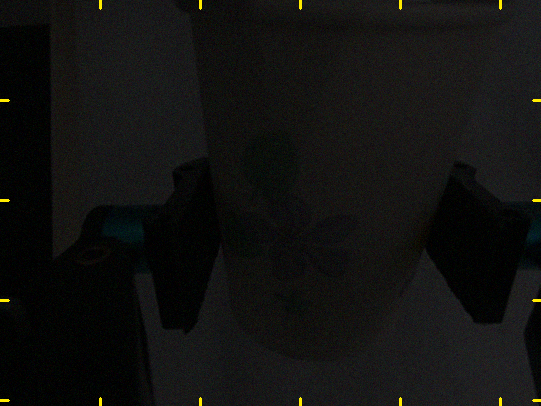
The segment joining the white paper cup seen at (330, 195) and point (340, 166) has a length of 6 millimetres.
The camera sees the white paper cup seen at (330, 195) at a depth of 71 millimetres.
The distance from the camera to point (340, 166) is 68 millimetres.
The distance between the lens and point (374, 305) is 91 millimetres.
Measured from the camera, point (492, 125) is 214 millimetres away.
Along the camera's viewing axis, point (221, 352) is 160 millimetres out.
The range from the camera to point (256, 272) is 89 millimetres.
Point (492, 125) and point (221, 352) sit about 199 millimetres from each other.
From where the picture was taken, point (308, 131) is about 66 millimetres away.
